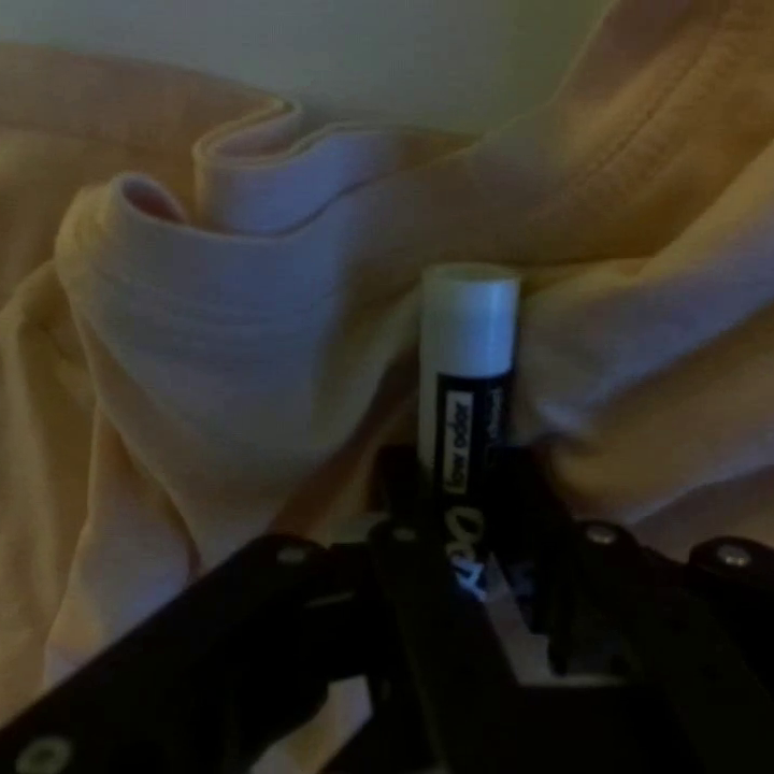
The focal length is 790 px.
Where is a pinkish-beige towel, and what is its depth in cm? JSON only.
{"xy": [155, 248], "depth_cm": 14.6}
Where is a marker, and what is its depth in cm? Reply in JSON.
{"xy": [470, 291], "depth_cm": 14.2}
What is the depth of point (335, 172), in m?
0.152
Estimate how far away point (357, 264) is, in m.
0.155
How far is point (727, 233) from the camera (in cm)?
13.1
